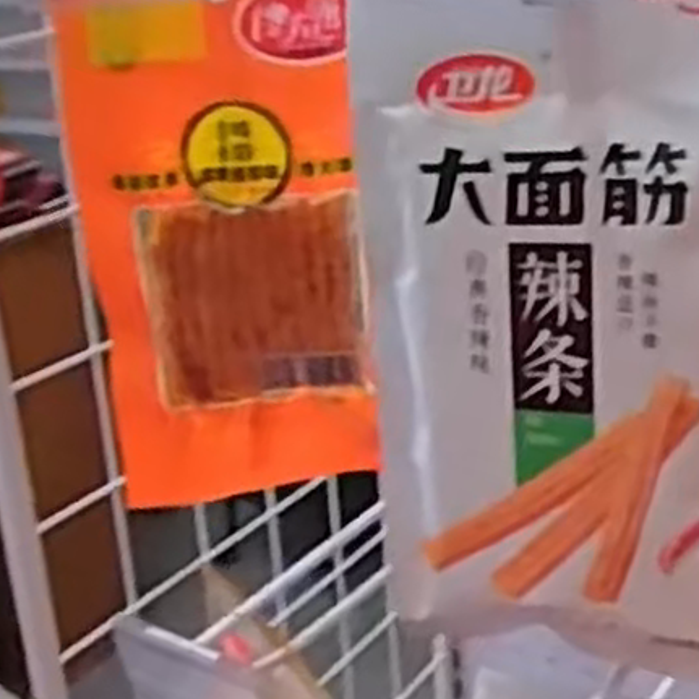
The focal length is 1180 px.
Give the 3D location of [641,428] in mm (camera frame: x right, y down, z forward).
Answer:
(88, 24, 359)

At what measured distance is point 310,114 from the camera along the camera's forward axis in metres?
0.430

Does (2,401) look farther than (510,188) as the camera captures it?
Yes

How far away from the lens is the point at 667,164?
1.101 ft

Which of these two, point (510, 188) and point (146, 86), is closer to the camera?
point (510, 188)

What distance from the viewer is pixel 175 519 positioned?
0.568m

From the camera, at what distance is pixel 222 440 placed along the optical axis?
48.5cm

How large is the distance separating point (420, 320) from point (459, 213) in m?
0.039

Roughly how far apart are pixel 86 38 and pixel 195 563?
0.889 ft

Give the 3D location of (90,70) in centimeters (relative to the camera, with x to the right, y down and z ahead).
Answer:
(-9.5, -10.3, 43.0)

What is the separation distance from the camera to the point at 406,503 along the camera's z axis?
0.405 metres

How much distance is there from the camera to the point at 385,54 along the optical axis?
35.5 cm

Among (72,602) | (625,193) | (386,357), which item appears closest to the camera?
(625,193)

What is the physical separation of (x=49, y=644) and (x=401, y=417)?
0.714ft

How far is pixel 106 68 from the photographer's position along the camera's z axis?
1.419ft

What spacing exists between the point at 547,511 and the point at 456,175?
0.365 feet

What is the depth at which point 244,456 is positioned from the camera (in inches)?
19.22

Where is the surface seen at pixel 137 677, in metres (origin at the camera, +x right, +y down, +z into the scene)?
(-0.105, 0.162, 0.585)

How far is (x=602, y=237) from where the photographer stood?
346 millimetres

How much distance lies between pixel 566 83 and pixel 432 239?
62 millimetres

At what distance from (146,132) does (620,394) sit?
20.1 cm

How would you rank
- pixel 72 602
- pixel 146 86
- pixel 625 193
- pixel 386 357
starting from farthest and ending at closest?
1. pixel 72 602
2. pixel 146 86
3. pixel 386 357
4. pixel 625 193

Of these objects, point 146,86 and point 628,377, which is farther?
point 146,86
